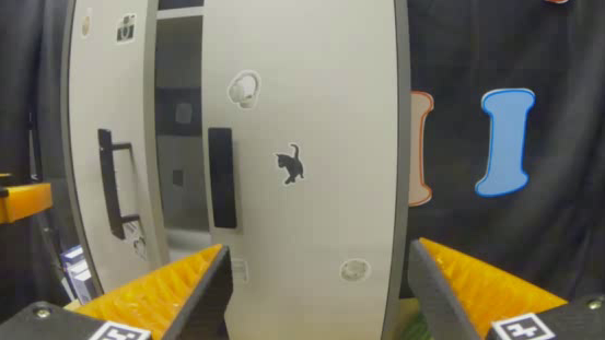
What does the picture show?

A gripper with orange fingers faces a light-colored cabinet with dark handles and stickers, with dark fabric around it.

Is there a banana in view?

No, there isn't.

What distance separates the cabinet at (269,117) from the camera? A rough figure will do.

Approx. 46 cm

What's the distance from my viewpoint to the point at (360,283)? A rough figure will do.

Approx. 51 cm

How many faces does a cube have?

A cube has six faces.

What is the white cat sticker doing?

The cat sticker is actually black, and it is shown with its tail raised.

